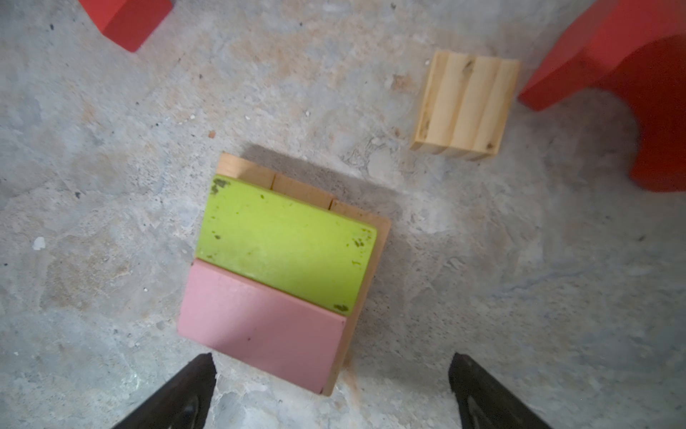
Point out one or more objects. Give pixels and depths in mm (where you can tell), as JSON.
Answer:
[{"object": "tan plank", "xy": [381, 231]}, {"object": "lime-green brick", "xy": [286, 242], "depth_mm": 83}, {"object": "pink brick", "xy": [259, 322], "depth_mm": 87}]

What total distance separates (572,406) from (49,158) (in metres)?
0.276

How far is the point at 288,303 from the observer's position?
0.276ft

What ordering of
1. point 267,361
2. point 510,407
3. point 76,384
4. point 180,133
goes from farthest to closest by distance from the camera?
1. point 76,384
2. point 180,133
3. point 267,361
4. point 510,407

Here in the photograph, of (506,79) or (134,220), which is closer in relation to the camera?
(506,79)

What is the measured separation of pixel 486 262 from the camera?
0.103 metres

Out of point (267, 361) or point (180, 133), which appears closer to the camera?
point (267, 361)

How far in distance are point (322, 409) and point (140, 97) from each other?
0.169 meters

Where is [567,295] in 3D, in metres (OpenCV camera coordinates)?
(0.099, 0.025, 0.099)

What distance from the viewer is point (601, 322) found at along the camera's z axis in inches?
3.88

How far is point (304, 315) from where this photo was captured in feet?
0.275

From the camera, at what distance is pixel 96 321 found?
5.22 inches

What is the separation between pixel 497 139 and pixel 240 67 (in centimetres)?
11.1

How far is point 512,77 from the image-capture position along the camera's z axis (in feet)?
0.270

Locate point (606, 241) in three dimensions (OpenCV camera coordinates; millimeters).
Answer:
(110, 4, 96)

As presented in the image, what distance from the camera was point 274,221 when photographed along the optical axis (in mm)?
83

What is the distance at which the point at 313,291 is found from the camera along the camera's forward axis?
83 mm

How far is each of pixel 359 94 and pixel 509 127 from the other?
0.062 metres
